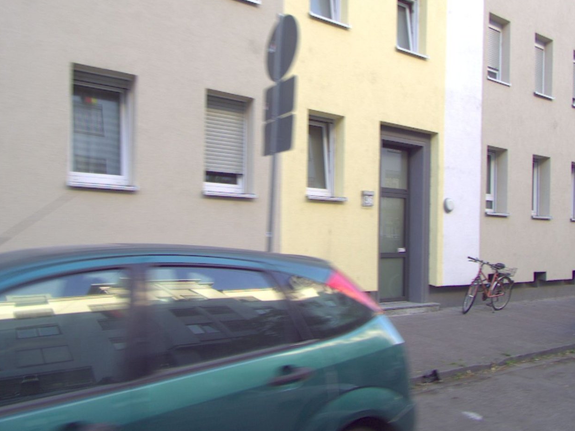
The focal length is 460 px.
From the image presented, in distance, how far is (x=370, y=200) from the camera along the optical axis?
822cm

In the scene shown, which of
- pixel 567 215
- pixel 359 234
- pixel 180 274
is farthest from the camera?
pixel 567 215

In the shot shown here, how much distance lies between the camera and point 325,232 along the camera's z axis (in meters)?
7.65

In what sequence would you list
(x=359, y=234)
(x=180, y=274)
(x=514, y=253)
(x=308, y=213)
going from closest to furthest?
1. (x=180, y=274)
2. (x=308, y=213)
3. (x=359, y=234)
4. (x=514, y=253)

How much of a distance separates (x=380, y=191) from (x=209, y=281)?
7.15 meters

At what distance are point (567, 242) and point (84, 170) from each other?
11.8 meters

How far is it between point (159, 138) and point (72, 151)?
114 cm

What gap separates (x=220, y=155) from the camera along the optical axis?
676 cm

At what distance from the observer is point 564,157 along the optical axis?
12382mm

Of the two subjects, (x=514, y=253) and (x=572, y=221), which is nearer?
(x=514, y=253)

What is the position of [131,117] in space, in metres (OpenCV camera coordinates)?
(-2.00, -1.21, 5.74)

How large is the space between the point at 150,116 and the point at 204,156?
104 centimetres

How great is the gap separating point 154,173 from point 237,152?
4.95 feet

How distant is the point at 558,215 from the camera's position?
482 inches

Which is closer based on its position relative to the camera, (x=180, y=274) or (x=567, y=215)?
(x=180, y=274)

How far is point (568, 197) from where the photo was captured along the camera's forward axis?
13.1 metres

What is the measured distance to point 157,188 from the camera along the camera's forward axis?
5887 millimetres

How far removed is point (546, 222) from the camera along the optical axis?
38.8 feet

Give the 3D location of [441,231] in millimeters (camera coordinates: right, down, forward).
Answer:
(3027, 315, 9442)

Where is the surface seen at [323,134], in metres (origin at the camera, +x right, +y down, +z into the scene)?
(0.61, -1.37, 8.28)

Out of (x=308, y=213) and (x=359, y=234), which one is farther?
(x=359, y=234)

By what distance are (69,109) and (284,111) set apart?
3.13 m

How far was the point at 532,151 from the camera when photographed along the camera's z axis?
11569mm
